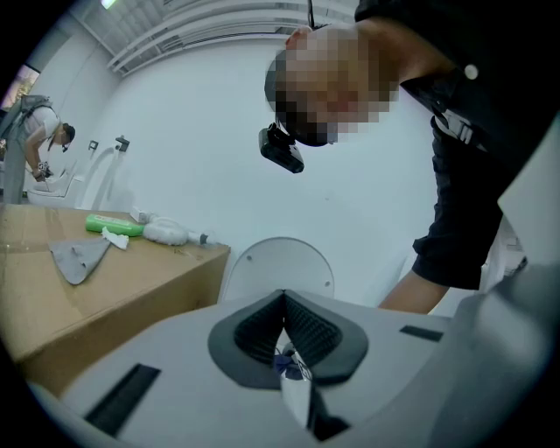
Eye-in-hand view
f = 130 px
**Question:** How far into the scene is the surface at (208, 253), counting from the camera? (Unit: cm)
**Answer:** Maybe 48.3 cm.

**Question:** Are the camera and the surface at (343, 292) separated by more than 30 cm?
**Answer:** yes

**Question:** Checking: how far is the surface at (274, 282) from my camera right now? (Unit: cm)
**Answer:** Maybe 40.2 cm.

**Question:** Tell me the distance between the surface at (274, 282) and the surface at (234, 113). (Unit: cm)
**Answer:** approx 91.3 cm

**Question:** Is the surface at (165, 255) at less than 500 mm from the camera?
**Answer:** yes

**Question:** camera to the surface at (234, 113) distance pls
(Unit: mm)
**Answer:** Around 625 mm.

